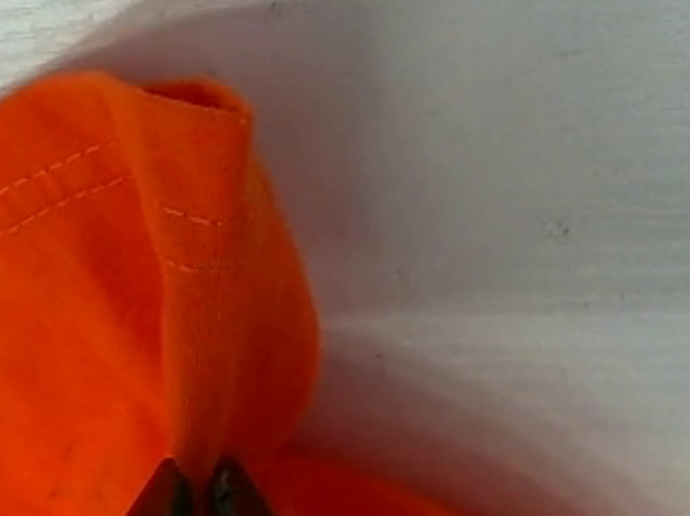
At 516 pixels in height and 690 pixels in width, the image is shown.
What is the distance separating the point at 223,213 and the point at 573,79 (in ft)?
0.150

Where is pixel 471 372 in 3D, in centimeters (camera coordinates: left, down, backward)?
(-2.0, 1.9, -15.8)

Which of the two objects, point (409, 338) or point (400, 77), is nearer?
point (400, 77)

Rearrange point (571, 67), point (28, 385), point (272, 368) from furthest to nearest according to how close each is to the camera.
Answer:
point (28, 385) → point (272, 368) → point (571, 67)

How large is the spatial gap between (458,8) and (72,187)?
0.063 meters

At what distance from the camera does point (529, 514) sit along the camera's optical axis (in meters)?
0.181

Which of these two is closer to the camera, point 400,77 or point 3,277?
point 400,77

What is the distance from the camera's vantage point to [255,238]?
0.438ft

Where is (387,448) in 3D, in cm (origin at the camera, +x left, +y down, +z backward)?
(-0.7, 3.4, -17.4)

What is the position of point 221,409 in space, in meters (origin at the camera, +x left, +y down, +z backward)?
(0.018, 0.022, -0.140)

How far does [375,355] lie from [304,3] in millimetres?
62

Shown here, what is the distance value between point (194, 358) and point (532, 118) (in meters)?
0.055

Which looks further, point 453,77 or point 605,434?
point 605,434

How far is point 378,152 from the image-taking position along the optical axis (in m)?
0.132

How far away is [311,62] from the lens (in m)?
0.124

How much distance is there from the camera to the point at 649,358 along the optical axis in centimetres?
15.0

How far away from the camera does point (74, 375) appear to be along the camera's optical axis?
0.553ft

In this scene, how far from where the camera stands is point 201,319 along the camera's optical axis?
5.26 inches

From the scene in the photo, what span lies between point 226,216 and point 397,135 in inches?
0.98

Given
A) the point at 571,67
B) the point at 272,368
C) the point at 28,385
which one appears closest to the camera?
the point at 571,67

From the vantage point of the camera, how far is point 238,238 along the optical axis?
5.04 inches

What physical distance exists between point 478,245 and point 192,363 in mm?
44

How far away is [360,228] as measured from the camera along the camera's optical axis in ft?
0.465
